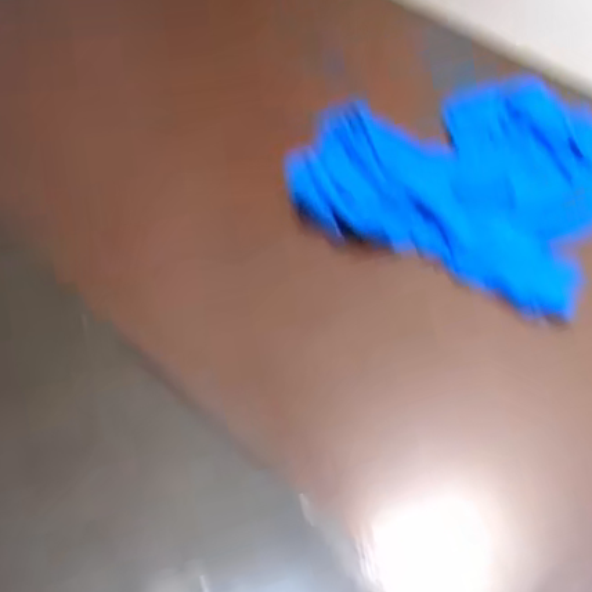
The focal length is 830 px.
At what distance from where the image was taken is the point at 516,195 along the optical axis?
20.32 inches

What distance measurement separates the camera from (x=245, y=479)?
41.75 inches

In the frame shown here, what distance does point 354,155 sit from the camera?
527mm

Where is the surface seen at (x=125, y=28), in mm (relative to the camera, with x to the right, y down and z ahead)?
(-203, -323, 1016)

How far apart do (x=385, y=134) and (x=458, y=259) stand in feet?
0.361

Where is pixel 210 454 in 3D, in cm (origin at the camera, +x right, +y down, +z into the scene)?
(-10.1, 19.4, 106.6)

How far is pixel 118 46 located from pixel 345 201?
2.040ft

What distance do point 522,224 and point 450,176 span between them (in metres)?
0.060

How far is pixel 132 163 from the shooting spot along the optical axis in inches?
41.71

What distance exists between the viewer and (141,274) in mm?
1073

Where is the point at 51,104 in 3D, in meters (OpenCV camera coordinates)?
(-0.298, -0.240, 1.066)

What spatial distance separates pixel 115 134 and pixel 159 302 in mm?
215

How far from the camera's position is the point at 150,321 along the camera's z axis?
3.505 ft

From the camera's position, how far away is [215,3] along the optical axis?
967 millimetres

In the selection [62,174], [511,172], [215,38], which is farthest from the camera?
[62,174]

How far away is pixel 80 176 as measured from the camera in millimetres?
1082

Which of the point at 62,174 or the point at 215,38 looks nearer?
the point at 215,38

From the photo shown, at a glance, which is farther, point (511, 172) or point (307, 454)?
point (307, 454)

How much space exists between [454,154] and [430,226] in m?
0.084

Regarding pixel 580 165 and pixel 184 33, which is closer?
pixel 580 165

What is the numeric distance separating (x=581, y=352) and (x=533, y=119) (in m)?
0.285

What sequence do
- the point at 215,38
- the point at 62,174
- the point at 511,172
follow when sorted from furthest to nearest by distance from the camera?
the point at 62,174 > the point at 215,38 > the point at 511,172

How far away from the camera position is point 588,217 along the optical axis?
1.681ft
